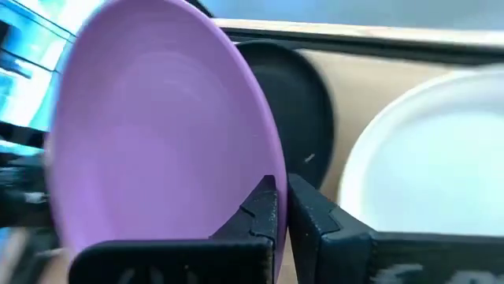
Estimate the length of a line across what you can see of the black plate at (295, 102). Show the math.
True size: about 13.5 cm
Edges: (272, 44), (325, 174)
Apparent size = sqrt((325 - 272)^2 + (174 - 44)^2) = 140 px
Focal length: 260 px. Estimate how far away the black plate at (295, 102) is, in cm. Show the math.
Depth = focal length * true size / apparent size = 260 * 13.5 / 140 = 25.1 cm
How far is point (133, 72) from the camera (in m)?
0.158
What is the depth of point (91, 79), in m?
0.170
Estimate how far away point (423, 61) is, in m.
0.214
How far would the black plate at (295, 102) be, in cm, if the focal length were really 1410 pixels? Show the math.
Depth = focal length * true size / apparent size = 1410 * 13.5 / 140 = 136.0 cm
